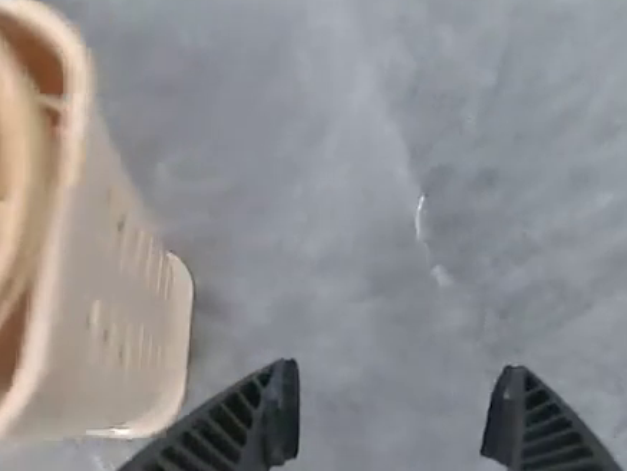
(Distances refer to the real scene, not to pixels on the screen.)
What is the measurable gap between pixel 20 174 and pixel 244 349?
0.553ft

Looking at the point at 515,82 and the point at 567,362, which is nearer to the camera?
the point at 567,362

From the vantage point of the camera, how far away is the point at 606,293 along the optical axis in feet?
0.90

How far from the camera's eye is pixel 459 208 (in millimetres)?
284

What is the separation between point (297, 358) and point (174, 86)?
0.432 feet

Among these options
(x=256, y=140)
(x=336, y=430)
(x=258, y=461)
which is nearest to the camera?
(x=258, y=461)

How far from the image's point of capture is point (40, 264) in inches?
4.11

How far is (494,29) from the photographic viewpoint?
1.036ft

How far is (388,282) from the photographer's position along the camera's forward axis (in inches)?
10.68

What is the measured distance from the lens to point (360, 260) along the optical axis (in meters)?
0.27

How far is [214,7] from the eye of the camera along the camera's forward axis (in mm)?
309

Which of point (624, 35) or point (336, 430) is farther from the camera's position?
point (624, 35)

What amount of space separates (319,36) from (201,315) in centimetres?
14.1

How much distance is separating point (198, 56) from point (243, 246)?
0.300 feet

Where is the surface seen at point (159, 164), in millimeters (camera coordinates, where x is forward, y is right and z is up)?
(283, -65, 30)

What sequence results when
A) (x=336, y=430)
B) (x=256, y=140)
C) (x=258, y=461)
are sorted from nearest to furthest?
(x=258, y=461) → (x=336, y=430) → (x=256, y=140)

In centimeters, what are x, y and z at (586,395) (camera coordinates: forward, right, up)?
(26.0, 11.3, -6.6)

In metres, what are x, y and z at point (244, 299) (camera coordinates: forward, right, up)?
(0.266, -0.028, -0.026)

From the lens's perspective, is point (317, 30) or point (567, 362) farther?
point (317, 30)

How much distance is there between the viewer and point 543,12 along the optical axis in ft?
1.05

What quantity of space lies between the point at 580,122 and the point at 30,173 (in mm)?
265

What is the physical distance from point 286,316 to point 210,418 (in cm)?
15.4

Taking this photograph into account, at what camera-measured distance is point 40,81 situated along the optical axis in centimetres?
12.7
